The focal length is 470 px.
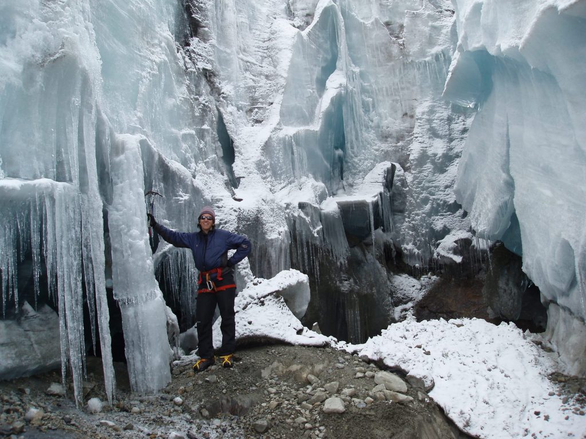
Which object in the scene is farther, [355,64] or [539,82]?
[355,64]

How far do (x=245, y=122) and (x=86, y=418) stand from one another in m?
6.34

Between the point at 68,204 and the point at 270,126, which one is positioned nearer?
the point at 68,204

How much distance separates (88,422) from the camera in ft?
12.1

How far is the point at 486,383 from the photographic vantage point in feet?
17.7

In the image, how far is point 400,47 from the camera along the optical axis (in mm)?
11703

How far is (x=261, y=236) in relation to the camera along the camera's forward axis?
24.6 feet

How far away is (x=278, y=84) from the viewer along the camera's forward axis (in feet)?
31.6

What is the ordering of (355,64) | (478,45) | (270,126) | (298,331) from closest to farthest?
1. (298,331)
2. (478,45)
3. (270,126)
4. (355,64)

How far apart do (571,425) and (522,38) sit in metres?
4.43

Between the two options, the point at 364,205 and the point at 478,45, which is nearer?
the point at 478,45

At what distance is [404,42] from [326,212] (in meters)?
5.47

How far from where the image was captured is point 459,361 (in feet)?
18.8

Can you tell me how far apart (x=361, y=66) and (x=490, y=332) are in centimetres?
731

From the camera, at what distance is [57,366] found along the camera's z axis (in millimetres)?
4465

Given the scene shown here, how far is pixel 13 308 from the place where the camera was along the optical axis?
444cm

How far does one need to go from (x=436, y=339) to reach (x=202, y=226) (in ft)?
11.6

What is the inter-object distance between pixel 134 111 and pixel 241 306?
9.98ft

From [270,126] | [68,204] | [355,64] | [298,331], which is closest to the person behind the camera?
[68,204]

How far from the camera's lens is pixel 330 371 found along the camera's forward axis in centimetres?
507

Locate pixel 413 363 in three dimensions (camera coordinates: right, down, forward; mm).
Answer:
(1384, 1660, 5379)

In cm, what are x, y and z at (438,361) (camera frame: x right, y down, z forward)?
(174, 171, 563)

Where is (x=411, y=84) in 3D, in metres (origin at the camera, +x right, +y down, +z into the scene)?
(2.90, -3.31, 11.49)
